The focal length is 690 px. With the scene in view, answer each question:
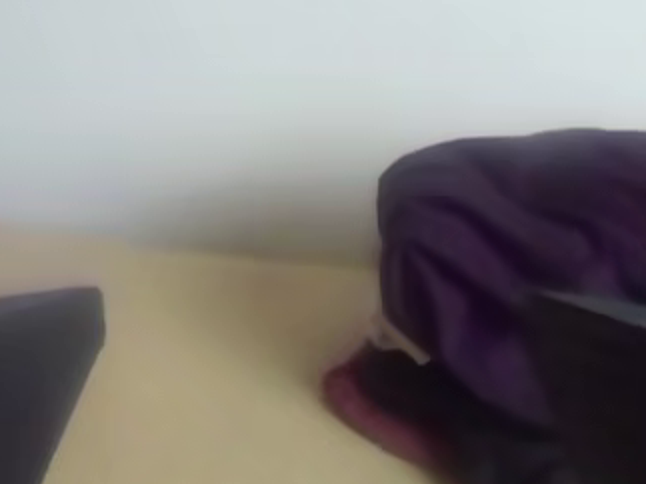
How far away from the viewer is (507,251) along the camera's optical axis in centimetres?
32.1

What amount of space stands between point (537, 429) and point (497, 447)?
0.027 metres

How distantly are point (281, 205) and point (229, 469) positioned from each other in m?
0.387

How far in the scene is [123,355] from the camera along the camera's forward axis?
1.464ft

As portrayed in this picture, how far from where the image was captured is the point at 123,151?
2.264 ft

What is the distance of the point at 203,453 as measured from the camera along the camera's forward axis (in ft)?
1.208

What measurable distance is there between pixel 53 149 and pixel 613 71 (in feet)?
1.937

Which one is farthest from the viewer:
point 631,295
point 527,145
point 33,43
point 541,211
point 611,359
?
point 33,43

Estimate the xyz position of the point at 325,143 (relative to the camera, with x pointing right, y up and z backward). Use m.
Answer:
(0.002, 0.098, -0.679)

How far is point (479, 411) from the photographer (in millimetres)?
341

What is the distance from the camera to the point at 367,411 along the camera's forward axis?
0.396 m

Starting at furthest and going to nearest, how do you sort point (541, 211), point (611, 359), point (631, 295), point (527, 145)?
point (527, 145) → point (541, 211) → point (631, 295) → point (611, 359)

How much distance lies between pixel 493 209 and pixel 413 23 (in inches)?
13.60

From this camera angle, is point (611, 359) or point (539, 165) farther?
point (539, 165)

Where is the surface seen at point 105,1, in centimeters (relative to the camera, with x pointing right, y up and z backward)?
(-21.7, 23.3, -62.4)

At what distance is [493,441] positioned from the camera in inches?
13.28

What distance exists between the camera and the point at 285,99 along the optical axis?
26.04 inches

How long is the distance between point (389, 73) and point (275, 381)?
13.40 inches

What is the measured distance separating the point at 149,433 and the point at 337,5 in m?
0.428

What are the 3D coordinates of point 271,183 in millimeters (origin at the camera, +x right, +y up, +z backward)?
(-53, 60, -699)

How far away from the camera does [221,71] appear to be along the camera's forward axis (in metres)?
0.651

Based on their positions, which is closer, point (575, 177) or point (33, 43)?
point (575, 177)

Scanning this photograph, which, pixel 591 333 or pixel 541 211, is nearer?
pixel 591 333
